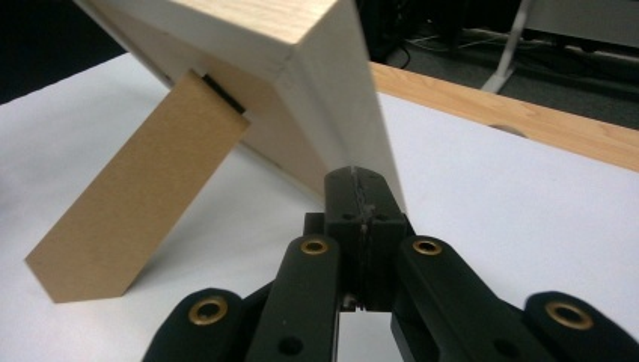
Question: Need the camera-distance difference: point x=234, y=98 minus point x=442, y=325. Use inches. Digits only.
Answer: 4.6

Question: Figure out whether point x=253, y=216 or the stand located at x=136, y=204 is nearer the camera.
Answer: stand located at x=136, y=204

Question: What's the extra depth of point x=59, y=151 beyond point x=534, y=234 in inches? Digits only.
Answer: 4.1

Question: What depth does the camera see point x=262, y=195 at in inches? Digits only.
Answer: 11.4

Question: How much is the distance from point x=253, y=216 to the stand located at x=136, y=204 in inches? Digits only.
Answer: 3.8

